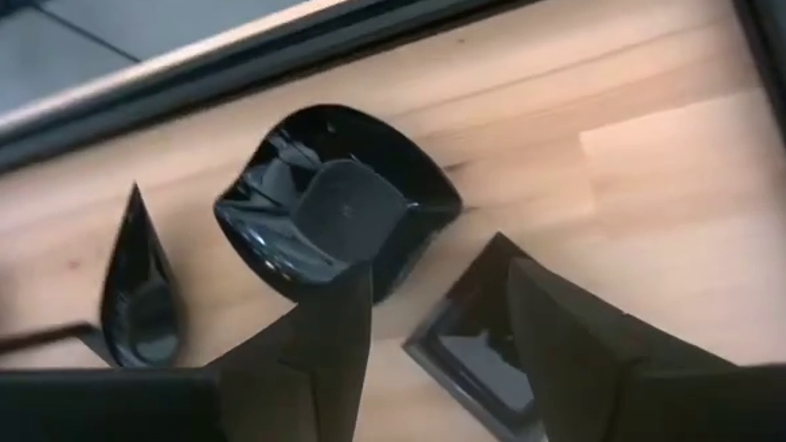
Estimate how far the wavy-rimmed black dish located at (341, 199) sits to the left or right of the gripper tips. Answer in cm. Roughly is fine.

left 4

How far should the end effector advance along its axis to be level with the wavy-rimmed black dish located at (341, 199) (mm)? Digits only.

92

